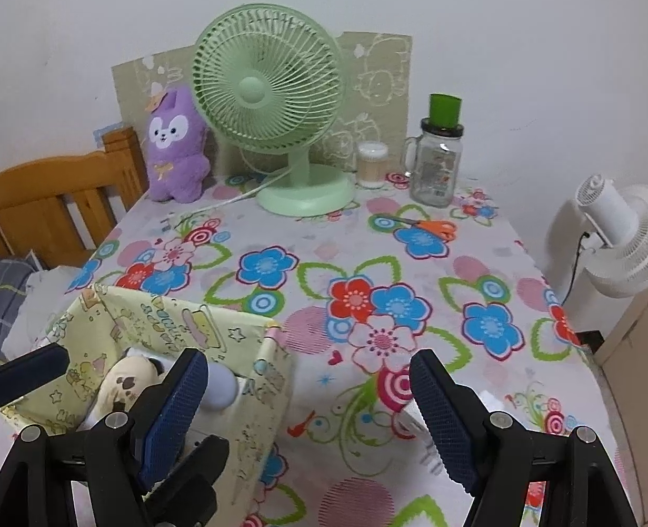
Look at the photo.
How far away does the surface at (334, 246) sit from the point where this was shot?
45.0 cm, roughly.

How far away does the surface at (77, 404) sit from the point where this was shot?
21.8 cm, roughly.

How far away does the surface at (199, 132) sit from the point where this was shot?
52.3 cm, roughly.

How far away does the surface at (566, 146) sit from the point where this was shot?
56.6 cm, roughly.

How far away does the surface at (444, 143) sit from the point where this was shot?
46.1 cm, roughly.

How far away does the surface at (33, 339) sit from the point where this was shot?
37.7 cm, roughly.

